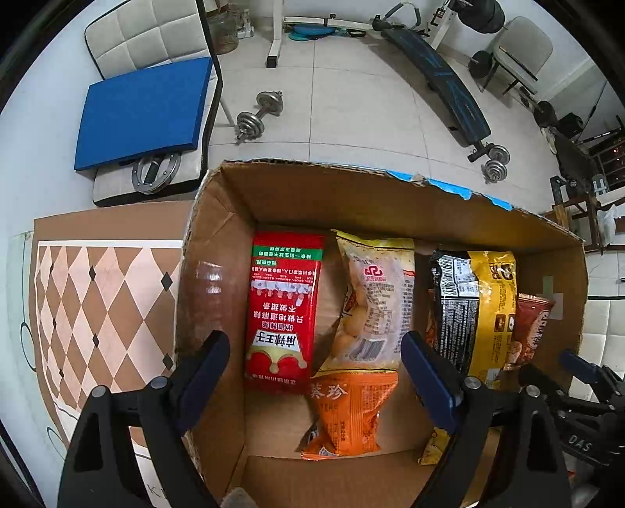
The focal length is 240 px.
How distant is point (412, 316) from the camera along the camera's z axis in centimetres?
19.9

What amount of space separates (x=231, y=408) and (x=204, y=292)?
95 millimetres

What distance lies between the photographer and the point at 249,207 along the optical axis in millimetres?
151

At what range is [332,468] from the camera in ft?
0.538

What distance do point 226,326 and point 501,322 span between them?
0.730ft

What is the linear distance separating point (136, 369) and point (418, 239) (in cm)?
30.2

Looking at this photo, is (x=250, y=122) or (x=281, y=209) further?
(x=250, y=122)

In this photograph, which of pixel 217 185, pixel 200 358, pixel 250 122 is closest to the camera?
pixel 200 358

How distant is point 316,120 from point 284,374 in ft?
3.337

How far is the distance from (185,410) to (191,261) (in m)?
0.063

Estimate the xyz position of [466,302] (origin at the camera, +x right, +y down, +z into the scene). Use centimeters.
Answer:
(12.6, 3.3, 17.0)

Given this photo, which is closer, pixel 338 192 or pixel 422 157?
pixel 338 192

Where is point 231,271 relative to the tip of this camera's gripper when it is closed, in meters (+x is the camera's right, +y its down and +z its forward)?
(-0.051, -0.029, 0.013)

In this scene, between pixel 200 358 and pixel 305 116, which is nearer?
pixel 200 358

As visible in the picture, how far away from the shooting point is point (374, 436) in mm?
157

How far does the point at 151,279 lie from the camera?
18.9 centimetres

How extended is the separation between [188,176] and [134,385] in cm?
45.5

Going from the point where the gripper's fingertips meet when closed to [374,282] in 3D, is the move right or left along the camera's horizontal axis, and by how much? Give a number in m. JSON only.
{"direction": "right", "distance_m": 0.040}

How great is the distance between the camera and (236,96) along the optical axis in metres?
0.897

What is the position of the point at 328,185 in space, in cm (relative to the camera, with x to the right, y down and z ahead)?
(0.7, -3.8, 11.5)

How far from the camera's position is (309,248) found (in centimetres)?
18.1

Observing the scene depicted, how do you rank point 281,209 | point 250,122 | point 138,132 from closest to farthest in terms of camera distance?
point 281,209 < point 138,132 < point 250,122

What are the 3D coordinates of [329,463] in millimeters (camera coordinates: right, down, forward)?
(14, 190, 171)

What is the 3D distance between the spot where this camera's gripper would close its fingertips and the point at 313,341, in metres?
0.062

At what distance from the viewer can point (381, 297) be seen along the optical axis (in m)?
0.156

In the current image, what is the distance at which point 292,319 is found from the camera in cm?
17.3

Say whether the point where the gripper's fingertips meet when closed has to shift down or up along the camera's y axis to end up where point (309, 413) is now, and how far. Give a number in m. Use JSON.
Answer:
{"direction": "down", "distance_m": 0.098}
